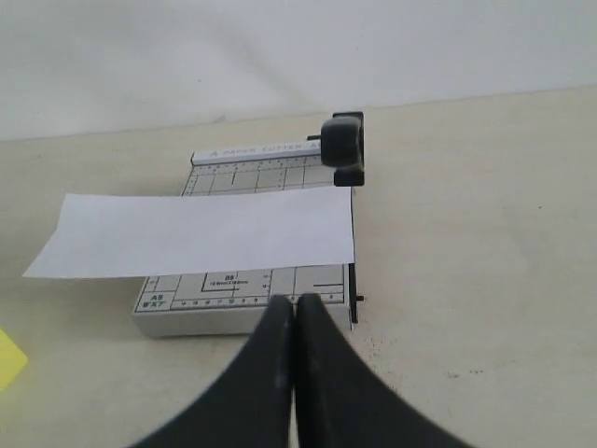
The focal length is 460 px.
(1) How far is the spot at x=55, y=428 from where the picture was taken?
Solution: Around 35.3 cm.
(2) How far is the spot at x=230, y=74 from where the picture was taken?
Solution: Around 61.5 cm.
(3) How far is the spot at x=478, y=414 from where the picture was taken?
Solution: Around 31.1 cm.
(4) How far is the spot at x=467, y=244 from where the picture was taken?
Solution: Around 42.5 cm.
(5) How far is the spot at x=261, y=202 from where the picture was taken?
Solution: Around 46.2 cm.
